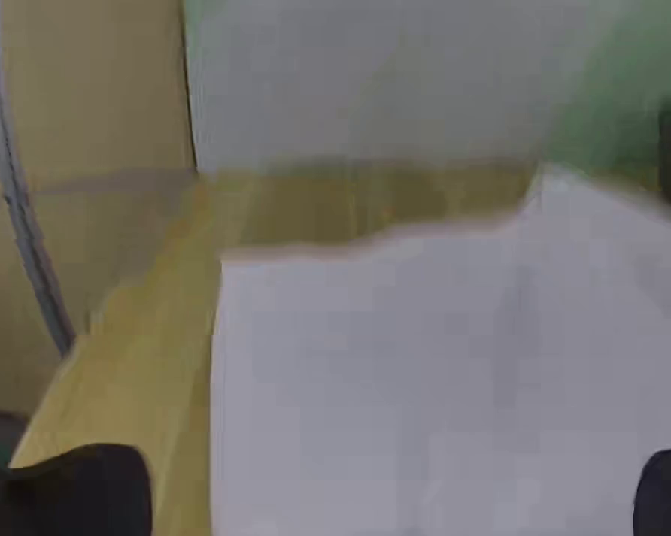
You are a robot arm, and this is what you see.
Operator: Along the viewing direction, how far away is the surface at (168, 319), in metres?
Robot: I'd say 0.396 m.
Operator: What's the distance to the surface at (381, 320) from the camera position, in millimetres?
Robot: Its depth is about 377 mm.
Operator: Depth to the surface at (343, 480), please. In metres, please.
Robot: About 0.247 m from the camera.
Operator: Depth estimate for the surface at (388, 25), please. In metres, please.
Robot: It's roughly 0.614 m from the lens.
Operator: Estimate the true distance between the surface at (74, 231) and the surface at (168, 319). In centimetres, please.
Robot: The distance is about 55.3 cm.
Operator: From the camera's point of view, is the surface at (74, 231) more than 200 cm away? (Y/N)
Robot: N
